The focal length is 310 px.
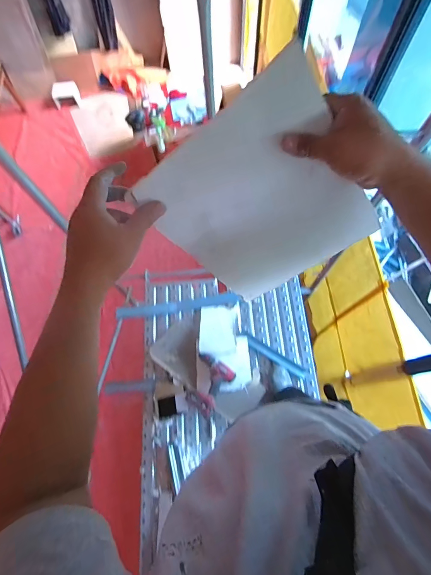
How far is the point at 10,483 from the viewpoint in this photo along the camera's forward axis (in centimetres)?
30.1

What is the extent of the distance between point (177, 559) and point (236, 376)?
44.39 inches

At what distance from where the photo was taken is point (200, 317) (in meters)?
1.502

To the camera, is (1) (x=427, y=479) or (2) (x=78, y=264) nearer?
(1) (x=427, y=479)

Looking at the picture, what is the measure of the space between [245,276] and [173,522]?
1.012ft

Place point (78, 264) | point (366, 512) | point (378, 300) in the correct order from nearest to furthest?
point (366, 512)
point (78, 264)
point (378, 300)

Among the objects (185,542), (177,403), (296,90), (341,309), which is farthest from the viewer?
(341,309)

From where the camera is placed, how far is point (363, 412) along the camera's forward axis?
2109mm

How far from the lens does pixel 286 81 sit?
0.294 m

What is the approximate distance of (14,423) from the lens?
317 mm

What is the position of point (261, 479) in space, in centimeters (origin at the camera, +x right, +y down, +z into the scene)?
(4.2, 17.6, 28.1)

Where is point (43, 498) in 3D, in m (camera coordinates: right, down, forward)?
(-0.175, 0.215, 0.312)

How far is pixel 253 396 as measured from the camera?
4.342 ft

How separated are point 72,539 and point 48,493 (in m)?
0.096

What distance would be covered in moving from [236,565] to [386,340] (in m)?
1.895

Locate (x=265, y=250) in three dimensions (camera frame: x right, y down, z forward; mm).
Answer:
(71, -52, 438)

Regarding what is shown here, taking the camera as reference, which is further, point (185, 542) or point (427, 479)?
point (185, 542)

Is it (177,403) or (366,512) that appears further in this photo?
(177,403)

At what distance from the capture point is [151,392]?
1.413 metres

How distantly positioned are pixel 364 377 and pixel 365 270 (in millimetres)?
719

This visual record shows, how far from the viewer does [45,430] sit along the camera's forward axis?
1.090ft

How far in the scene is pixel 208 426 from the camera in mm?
1356

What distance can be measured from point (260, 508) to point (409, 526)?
0.103 m
